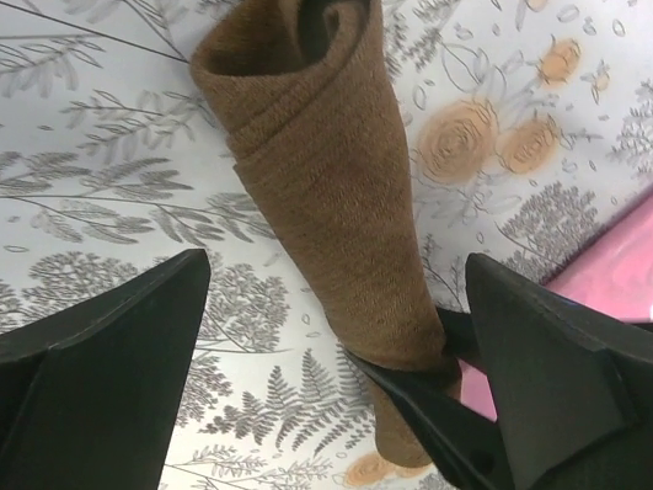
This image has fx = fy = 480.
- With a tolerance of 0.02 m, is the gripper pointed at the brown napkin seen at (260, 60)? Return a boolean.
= false
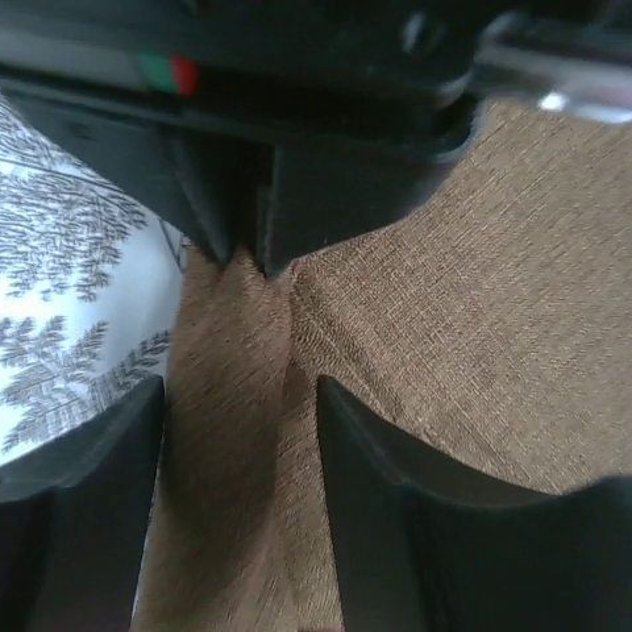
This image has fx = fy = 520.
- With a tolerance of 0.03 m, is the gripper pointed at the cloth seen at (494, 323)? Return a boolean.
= false
